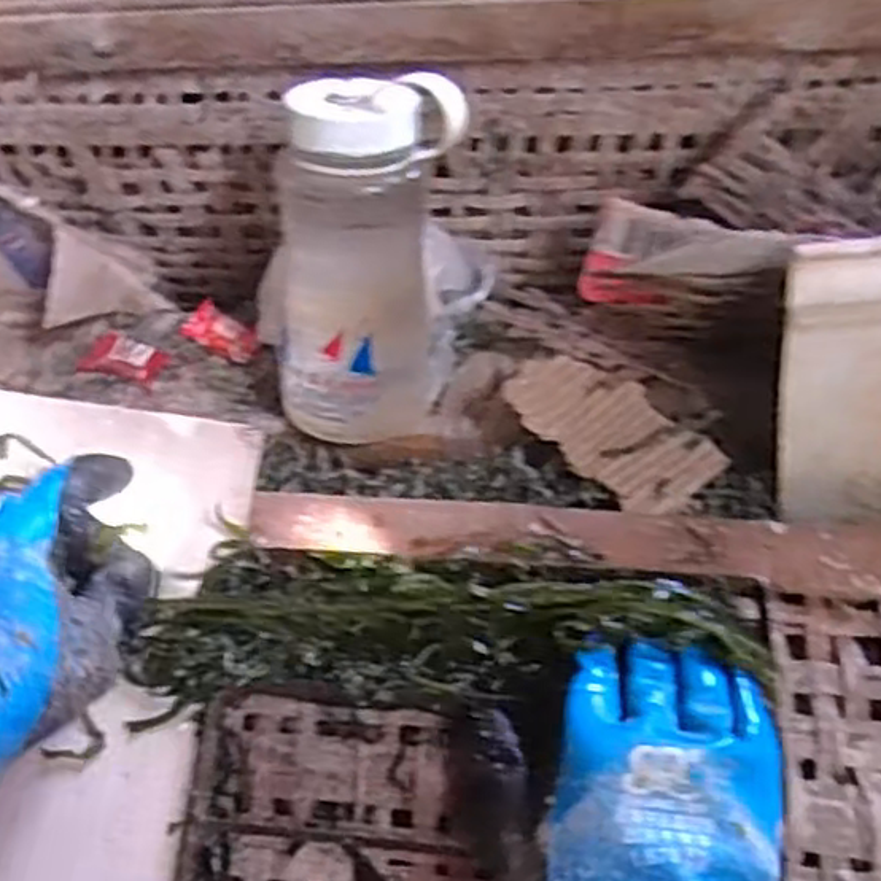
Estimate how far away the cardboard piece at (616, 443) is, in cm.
54.9
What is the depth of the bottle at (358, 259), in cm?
56.9
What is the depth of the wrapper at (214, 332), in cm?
66.9
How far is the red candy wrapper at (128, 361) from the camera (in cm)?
65.8
